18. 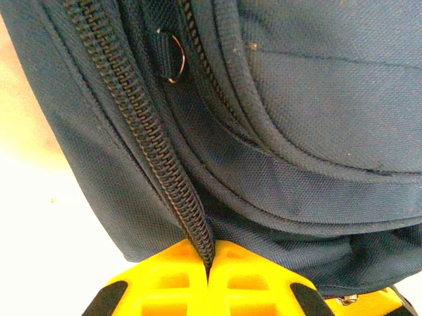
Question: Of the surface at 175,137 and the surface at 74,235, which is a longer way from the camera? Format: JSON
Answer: {"result": "surface at 74,235"}

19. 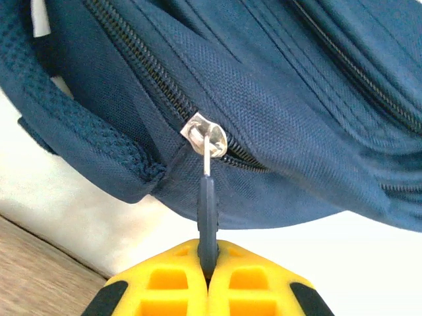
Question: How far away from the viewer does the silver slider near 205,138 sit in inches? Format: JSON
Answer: {"result_in": 3.1}

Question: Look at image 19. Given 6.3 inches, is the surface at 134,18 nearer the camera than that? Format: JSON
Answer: {"result": true}

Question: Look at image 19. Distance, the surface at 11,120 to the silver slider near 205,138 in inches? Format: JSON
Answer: {"result_in": 4.9}

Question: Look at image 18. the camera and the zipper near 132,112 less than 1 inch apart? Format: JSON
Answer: {"result": false}

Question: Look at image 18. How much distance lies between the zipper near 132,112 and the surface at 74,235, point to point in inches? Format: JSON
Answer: {"result_in": 3.6}

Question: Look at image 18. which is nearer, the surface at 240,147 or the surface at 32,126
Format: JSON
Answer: {"result": "surface at 240,147"}

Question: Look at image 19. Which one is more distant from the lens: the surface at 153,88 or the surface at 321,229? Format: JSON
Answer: {"result": "surface at 321,229"}

